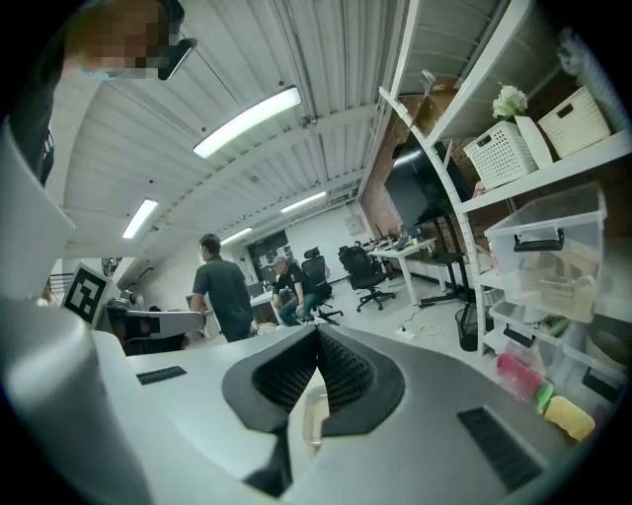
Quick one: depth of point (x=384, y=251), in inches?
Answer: Roughly 98.4 inches.
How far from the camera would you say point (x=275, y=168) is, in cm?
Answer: 249.8 centimetres or so.
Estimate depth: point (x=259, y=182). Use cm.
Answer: Its depth is about 273.4 centimetres.
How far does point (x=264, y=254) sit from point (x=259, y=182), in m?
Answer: About 2.454 metres, straight-line.
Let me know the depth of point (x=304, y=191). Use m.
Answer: Point (x=304, y=191) sits about 3.794 metres away.
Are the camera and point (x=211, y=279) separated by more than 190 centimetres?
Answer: No
